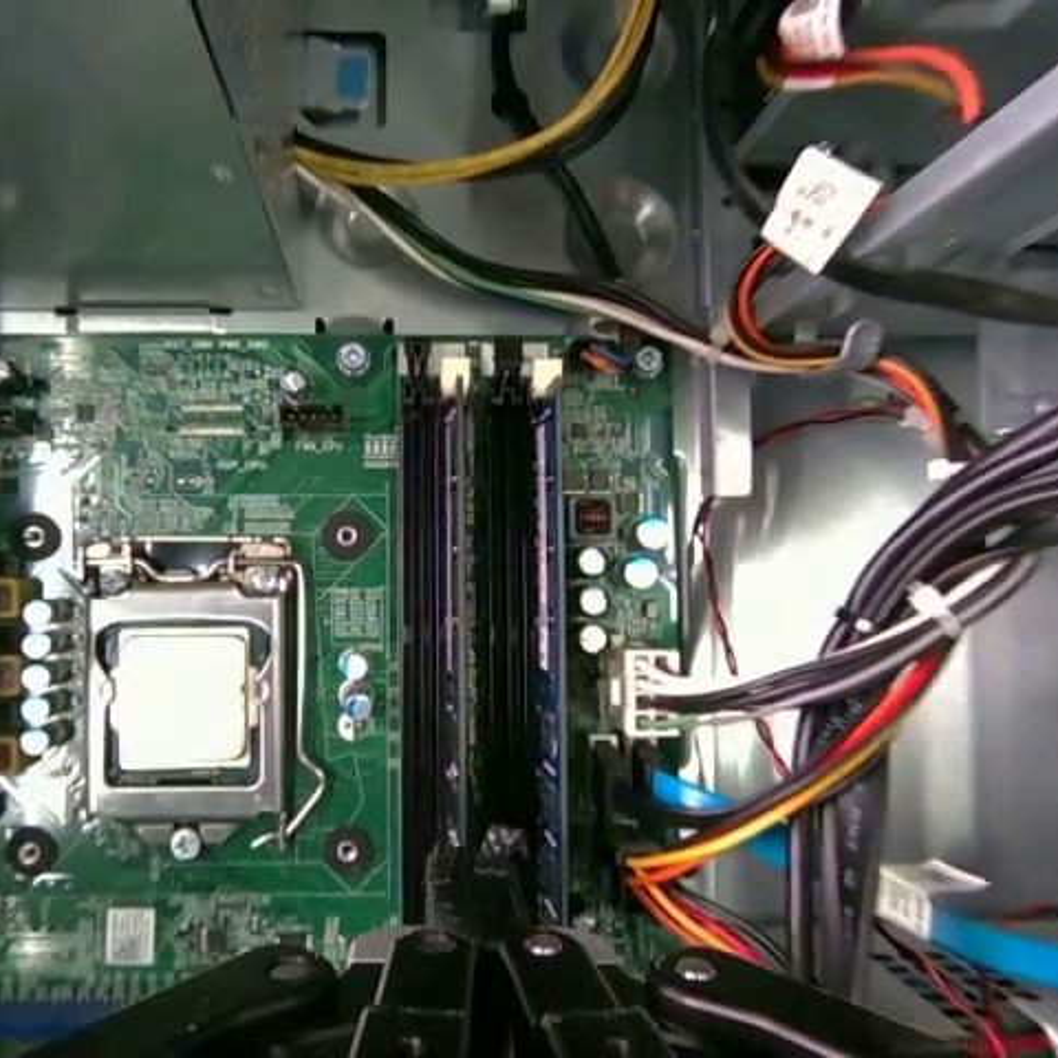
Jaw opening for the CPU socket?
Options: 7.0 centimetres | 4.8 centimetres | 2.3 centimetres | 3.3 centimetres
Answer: 4.8 centimetres
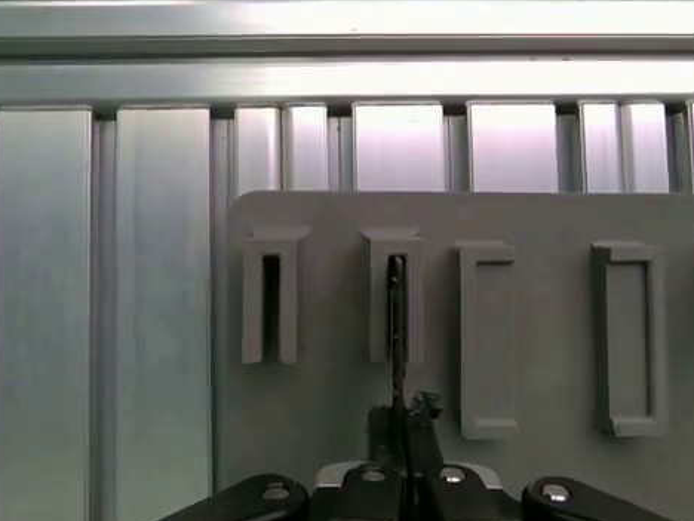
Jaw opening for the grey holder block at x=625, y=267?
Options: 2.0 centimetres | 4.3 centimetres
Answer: 2.0 centimetres
